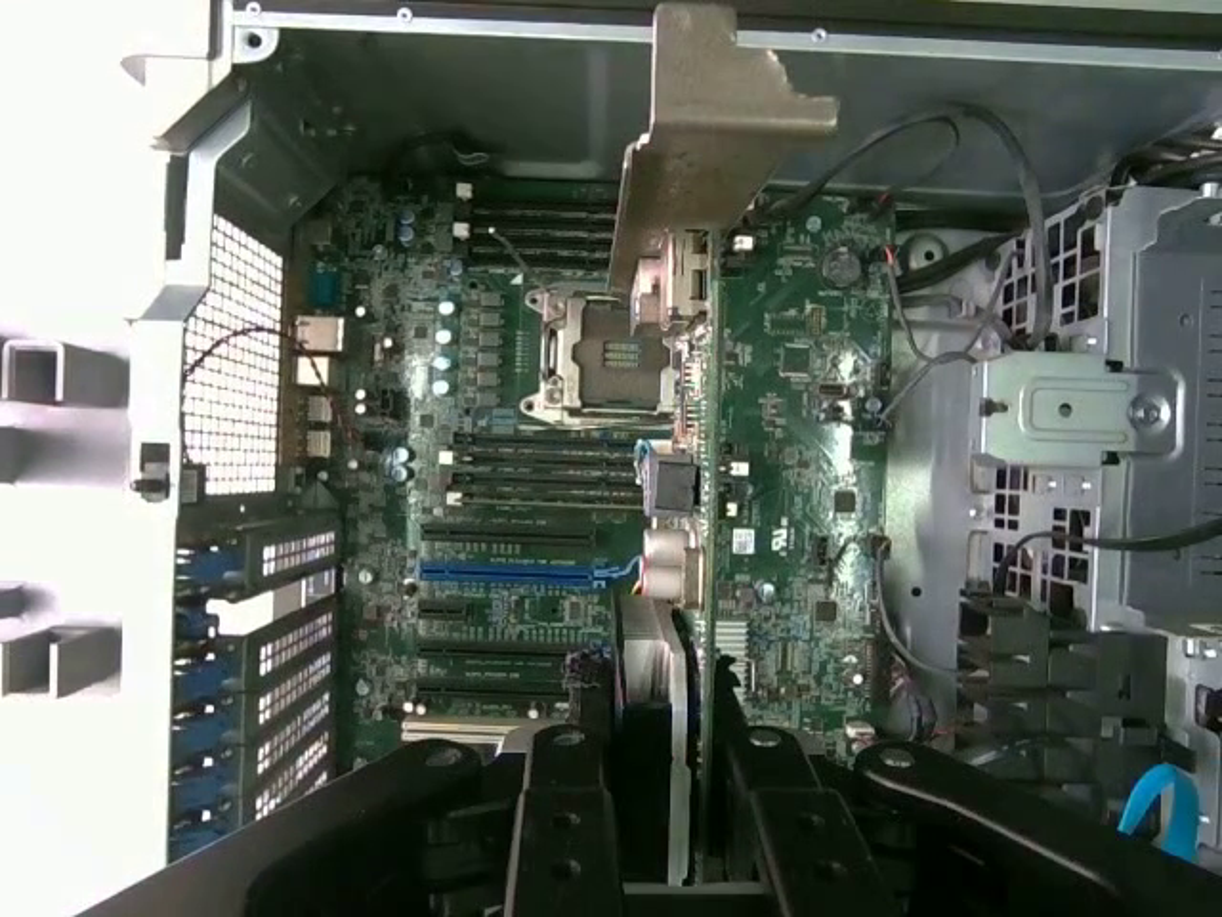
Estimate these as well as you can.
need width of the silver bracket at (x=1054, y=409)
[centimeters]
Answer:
About 4.8cm.
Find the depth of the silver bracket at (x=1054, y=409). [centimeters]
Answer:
About 31.9cm.
